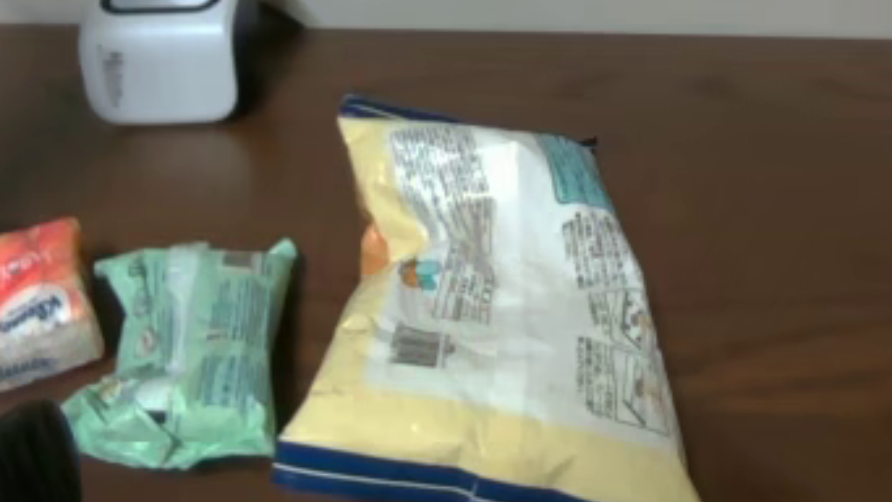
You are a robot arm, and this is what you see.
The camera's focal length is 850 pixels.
If grasping right here misses the teal packet at <176, 411>, should the retry be further to the left or right in the camera view?
left
To keep clear of the teal packet at <176, 411>, should the operator jog the gripper to the left or right, as seen in the camera image?
right
